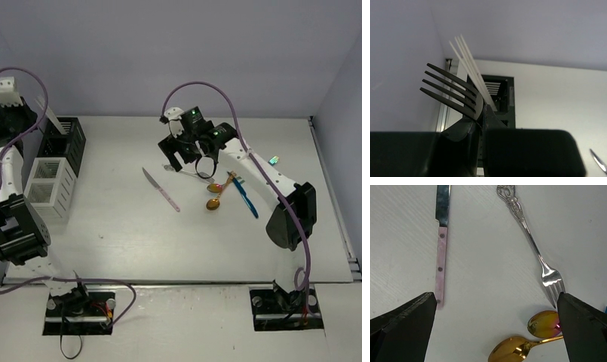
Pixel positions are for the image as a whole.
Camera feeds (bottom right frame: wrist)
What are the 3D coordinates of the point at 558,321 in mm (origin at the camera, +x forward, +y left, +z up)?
(330, -99, -68)

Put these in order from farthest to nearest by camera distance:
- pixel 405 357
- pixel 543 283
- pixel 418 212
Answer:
pixel 543 283
pixel 418 212
pixel 405 357

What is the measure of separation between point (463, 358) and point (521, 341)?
0.091 m

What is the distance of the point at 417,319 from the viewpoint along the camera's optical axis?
120 millimetres

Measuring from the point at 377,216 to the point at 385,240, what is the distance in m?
0.033

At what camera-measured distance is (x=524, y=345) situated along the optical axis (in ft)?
1.113

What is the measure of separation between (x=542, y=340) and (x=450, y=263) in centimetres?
17.7

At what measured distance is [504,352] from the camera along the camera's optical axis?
1.080 feet

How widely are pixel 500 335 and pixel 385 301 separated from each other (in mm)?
172

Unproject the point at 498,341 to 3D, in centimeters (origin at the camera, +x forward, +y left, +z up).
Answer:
(35.1, -1.4, -10.0)

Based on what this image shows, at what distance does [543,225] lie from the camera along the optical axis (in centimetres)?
32.7

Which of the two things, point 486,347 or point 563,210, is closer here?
point 563,210

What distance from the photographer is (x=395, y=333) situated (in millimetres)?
95

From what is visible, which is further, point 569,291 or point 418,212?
point 569,291

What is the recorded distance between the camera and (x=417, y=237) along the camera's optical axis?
32.4 centimetres

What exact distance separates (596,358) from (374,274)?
31.5 cm

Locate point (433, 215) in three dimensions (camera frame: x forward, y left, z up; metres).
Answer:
(0.320, 0.076, 0.080)

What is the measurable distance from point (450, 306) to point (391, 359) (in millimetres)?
250

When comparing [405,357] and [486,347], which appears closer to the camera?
[405,357]

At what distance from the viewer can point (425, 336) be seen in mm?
133

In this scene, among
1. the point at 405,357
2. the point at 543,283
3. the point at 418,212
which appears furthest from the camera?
the point at 543,283

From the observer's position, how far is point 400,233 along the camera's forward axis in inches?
12.70

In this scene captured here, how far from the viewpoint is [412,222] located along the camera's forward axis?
320 mm
